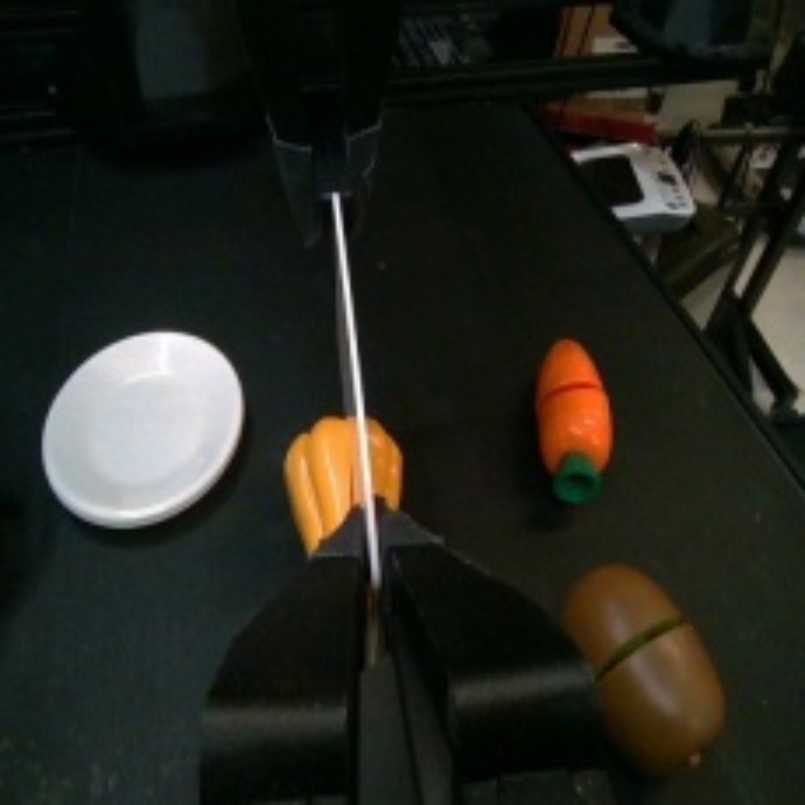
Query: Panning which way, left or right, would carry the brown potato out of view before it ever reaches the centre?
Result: Left
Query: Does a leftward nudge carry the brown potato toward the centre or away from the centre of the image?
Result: Toward the centre
